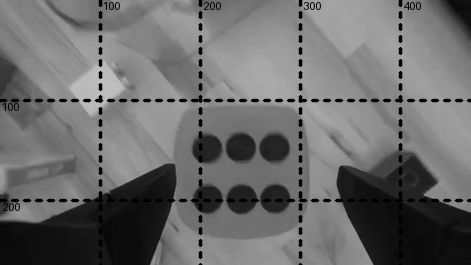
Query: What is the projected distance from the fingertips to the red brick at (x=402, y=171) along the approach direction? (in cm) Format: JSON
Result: {"value_cm": 7.2}
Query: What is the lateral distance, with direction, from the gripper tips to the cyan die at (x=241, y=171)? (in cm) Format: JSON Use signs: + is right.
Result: {"right_cm": -0.7}
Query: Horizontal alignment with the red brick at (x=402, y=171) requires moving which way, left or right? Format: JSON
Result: {"value": "right"}
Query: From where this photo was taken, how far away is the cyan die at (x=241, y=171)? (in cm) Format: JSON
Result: {"value_cm": 13.5}
